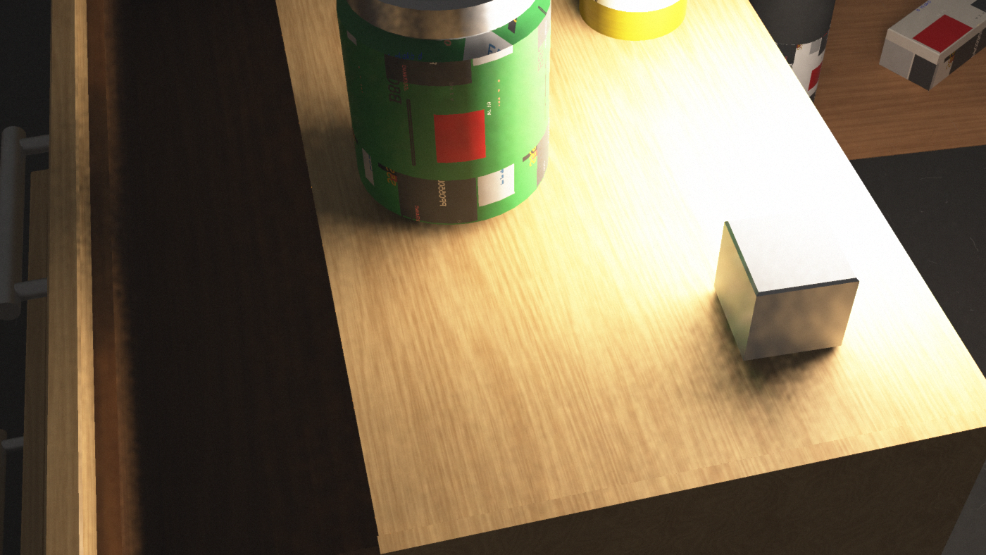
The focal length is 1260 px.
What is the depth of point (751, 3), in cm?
89.7
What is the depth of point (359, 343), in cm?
43.3
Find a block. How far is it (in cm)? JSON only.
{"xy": [784, 283], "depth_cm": 40.2}
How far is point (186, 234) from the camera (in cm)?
62.0
